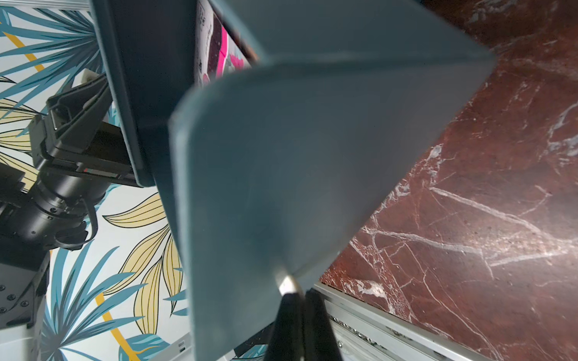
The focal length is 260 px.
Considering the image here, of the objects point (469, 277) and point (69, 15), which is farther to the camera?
point (69, 15)

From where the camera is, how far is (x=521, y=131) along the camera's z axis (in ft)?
0.553

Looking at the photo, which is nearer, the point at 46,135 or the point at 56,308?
the point at 46,135

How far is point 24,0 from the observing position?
621mm

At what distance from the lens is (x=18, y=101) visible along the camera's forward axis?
0.620 m

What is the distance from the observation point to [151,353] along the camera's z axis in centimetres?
71.3

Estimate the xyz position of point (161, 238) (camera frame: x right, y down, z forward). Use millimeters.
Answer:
(-342, 141, 730)

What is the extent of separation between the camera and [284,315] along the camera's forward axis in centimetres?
8.4

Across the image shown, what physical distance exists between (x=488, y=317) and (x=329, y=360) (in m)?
0.230

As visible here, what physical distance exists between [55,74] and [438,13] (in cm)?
84.7

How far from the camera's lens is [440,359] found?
27.7 centimetres

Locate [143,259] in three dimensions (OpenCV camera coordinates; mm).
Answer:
(-377, 188, 710)

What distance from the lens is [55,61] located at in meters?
0.655

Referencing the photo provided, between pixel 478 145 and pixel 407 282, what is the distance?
162mm

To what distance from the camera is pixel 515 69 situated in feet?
0.534

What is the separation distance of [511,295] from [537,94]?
14.1 centimetres
